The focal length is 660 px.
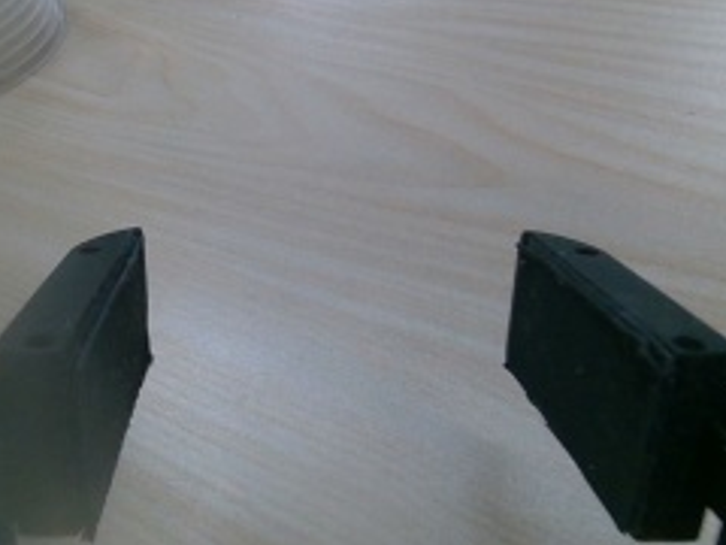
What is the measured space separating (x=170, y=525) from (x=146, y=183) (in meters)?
0.096

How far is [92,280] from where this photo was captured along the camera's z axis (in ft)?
0.263

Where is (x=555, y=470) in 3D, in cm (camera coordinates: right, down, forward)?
(3.7, 3.9, 13.7)

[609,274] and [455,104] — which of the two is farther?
[455,104]

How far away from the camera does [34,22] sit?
0.687ft

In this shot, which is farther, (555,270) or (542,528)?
(542,528)

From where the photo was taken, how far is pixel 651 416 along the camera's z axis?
0.075 metres

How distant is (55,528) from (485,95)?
0.160m

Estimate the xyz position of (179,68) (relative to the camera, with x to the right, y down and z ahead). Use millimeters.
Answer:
(-61, -68, 210)

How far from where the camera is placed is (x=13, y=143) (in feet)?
0.648

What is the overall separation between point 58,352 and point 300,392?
8.7 centimetres

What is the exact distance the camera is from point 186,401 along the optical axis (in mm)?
148

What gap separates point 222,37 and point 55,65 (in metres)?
0.061

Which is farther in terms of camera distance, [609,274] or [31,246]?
[31,246]

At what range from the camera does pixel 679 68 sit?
7.58 inches

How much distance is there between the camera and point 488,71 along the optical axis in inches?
7.78

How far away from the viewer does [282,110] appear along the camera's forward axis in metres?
0.196

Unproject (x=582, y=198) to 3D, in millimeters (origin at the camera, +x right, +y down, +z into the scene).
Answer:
(54, -19, 171)

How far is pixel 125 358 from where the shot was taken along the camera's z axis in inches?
3.46

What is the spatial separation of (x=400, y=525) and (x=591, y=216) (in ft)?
0.284

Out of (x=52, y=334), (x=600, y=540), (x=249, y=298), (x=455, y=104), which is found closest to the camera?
(x=52, y=334)

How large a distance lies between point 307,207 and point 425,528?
84mm

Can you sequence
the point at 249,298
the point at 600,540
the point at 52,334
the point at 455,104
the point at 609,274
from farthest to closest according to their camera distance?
the point at 455,104, the point at 249,298, the point at 600,540, the point at 609,274, the point at 52,334
